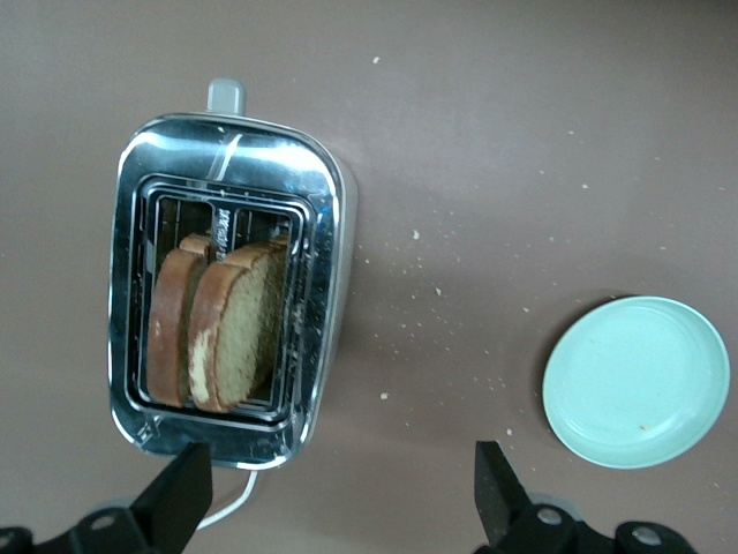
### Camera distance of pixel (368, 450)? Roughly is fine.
52 cm.

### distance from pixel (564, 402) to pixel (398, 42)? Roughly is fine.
42 cm.

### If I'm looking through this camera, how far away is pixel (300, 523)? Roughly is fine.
55 cm.

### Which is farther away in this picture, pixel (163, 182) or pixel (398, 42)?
Pixel (398, 42).

